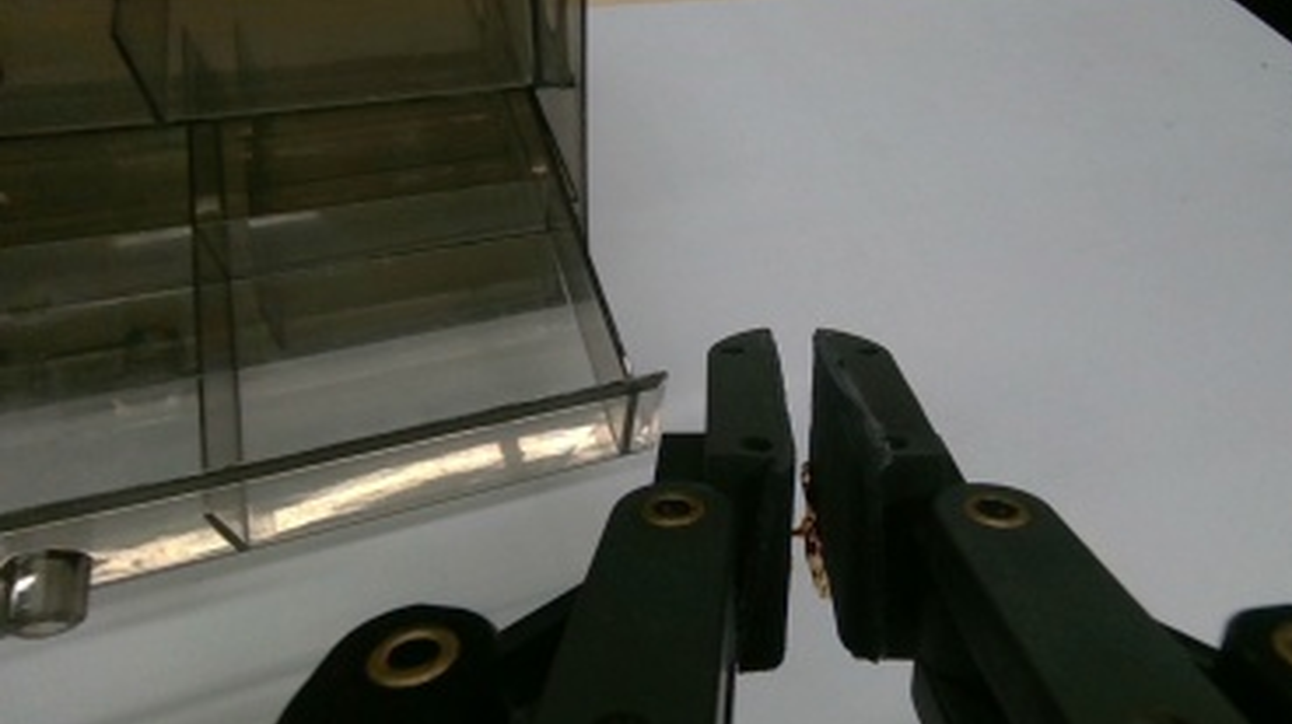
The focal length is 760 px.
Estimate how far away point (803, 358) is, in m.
0.224
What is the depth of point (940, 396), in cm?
22.3
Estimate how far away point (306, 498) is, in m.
0.129
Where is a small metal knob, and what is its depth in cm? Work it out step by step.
Position in the image: (40, 589)
Edge pixels: (47, 550), (47, 634)
Apparent span = 634 − 550 = 84 px
Physical span ≈ 1.2 cm
Depth = focal length × physical span / apparent span = 760 × 1.2 / 84 = 10.9 cm
